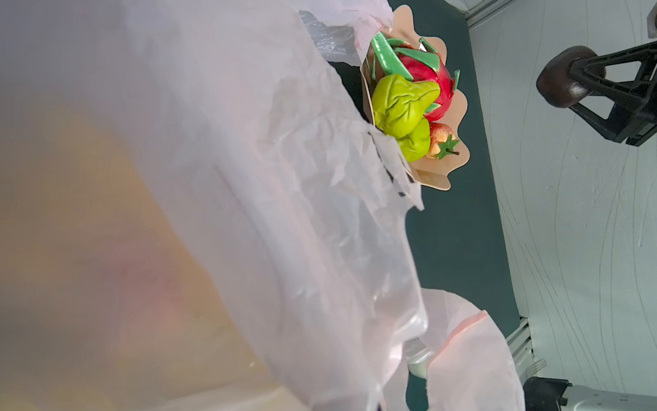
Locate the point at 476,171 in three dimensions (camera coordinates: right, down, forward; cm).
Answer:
(32.5, -7.0, 62.8)

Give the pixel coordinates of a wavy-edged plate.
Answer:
(438,172)

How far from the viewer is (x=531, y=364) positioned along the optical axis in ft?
2.09

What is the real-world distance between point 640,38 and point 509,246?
43.8 cm

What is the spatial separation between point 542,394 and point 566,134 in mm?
496

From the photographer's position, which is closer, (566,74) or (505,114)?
(566,74)

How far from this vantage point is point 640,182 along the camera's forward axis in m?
0.52

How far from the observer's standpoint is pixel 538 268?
64.7cm

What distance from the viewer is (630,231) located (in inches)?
20.88

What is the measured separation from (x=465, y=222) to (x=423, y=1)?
1.405ft

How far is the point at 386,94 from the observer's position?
0.35 metres

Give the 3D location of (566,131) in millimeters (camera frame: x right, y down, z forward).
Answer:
(513, -148, 604)

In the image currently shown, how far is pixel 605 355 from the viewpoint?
0.56 m

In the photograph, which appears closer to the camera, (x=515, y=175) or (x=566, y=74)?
(x=566, y=74)

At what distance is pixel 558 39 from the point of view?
61.4 centimetres

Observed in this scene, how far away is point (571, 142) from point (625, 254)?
0.23 meters

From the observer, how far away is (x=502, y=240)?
0.66 metres

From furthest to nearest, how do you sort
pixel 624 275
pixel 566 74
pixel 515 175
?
pixel 515 175 → pixel 624 275 → pixel 566 74
